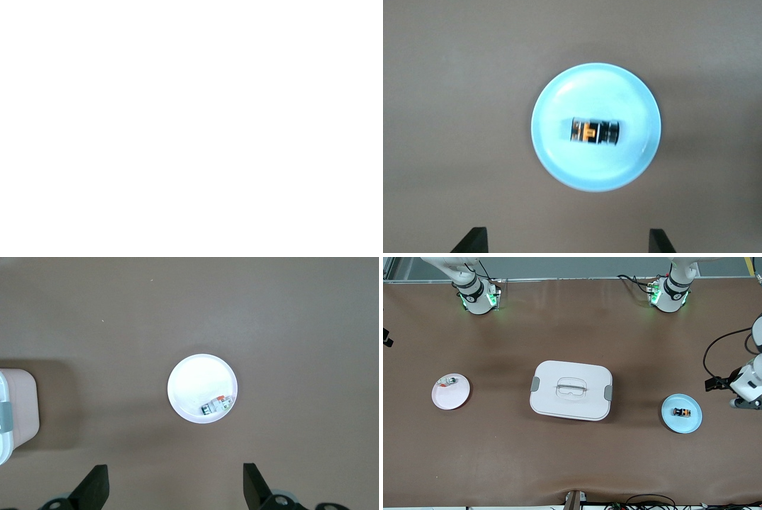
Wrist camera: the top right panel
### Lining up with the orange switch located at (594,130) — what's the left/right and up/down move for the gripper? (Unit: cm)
right by 2.2cm, up by 5.6cm

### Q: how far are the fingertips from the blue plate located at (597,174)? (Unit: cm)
25.7cm

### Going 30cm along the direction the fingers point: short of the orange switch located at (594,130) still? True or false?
false

